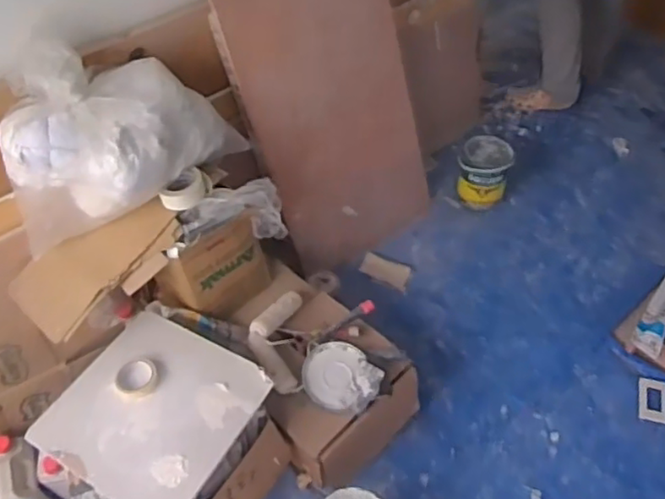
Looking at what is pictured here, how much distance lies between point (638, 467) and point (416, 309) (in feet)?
2.385

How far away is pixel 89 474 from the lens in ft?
4.360

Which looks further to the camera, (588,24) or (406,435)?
(588,24)

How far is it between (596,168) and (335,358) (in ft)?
4.846

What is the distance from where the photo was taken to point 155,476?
131.9 cm

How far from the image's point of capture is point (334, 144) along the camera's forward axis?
205.8 centimetres

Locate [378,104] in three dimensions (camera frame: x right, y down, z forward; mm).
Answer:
(151, -482, 2114)

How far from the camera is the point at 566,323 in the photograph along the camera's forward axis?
196.4 cm

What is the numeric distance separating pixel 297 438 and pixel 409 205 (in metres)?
0.973

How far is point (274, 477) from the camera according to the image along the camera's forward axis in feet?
4.862

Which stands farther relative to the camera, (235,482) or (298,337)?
(298,337)

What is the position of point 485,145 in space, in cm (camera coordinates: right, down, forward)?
(52.1, -35.4, 218.8)

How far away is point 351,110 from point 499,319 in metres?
0.818

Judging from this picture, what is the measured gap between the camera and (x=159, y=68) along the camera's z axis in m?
1.528

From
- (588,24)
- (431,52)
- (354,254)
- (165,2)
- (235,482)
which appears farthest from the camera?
(588,24)

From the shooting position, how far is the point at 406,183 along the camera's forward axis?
2.203 meters

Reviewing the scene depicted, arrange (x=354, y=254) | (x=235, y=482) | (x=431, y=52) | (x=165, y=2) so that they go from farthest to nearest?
(x=431, y=52) > (x=354, y=254) > (x=165, y=2) > (x=235, y=482)

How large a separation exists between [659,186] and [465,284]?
2.960ft

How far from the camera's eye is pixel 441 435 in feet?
5.707

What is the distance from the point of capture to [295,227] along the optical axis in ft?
6.621

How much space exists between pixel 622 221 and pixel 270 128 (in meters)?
1.271

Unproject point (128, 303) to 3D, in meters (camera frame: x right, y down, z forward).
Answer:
(-0.575, 0.151, 1.756)

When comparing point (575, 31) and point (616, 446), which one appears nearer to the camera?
point (616, 446)
